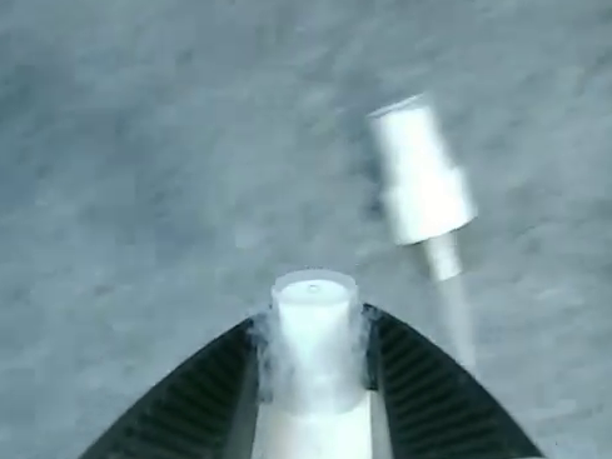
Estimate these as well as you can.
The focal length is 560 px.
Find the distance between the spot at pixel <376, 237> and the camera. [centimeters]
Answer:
19.3
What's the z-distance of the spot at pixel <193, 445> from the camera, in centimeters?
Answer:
9.0
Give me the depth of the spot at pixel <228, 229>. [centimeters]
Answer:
19.7
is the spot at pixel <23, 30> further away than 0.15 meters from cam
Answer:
Yes.
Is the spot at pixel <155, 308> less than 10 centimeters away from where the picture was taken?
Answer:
No.
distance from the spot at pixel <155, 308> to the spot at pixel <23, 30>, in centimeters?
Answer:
10.2
